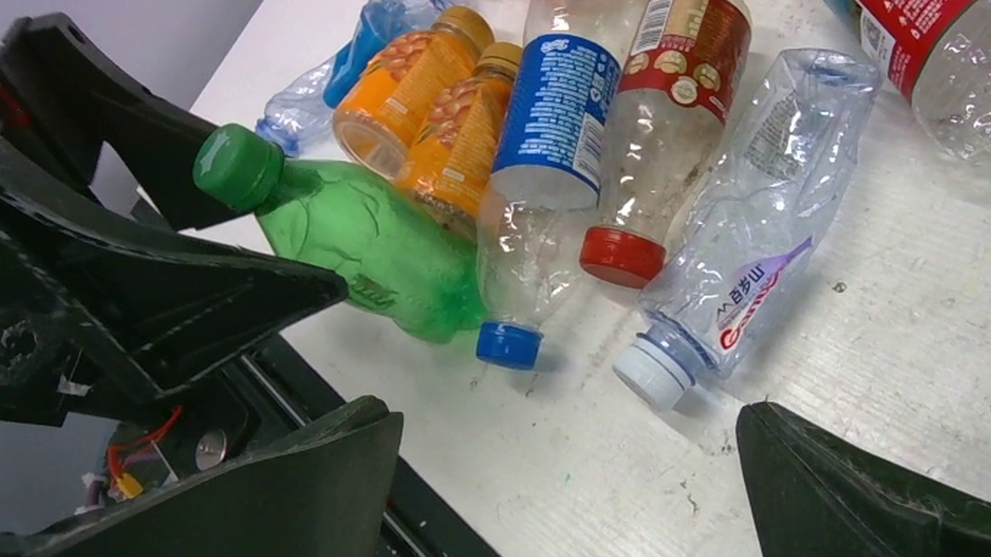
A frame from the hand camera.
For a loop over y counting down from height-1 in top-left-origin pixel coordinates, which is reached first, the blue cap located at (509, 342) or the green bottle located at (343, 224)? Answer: the blue cap
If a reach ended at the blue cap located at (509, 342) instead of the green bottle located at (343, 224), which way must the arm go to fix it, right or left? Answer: left
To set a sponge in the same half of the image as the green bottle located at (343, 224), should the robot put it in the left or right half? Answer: left
